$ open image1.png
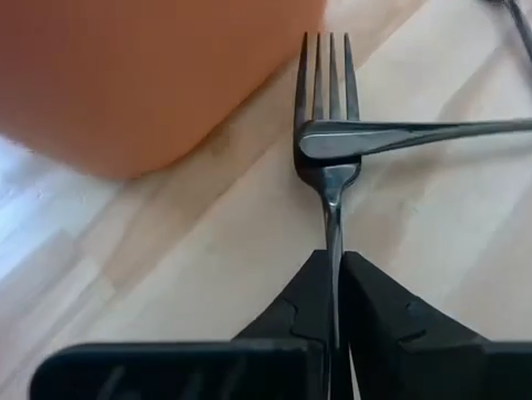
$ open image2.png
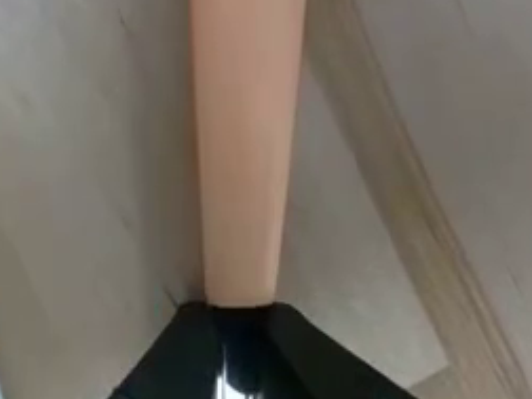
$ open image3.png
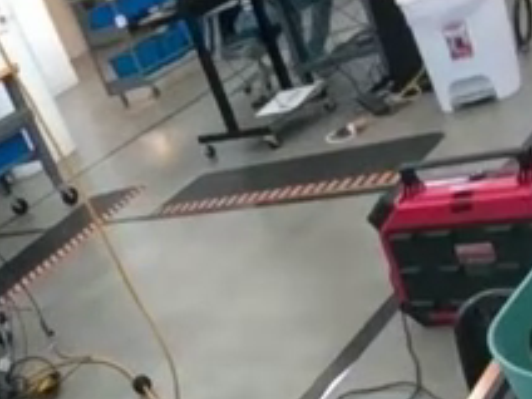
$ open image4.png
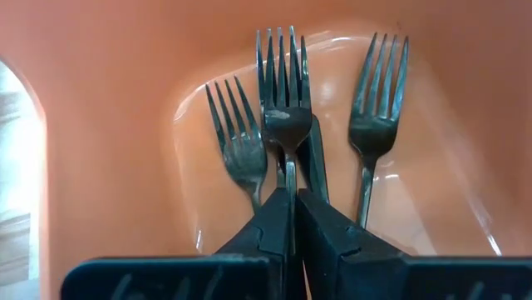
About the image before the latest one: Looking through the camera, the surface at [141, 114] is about 611.7cm away.
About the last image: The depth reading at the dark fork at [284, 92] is 12.4cm.
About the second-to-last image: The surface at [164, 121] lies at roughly 586.5cm from the camera.
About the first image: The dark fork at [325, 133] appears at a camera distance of 12.7cm.
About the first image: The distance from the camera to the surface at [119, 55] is 10.0cm.
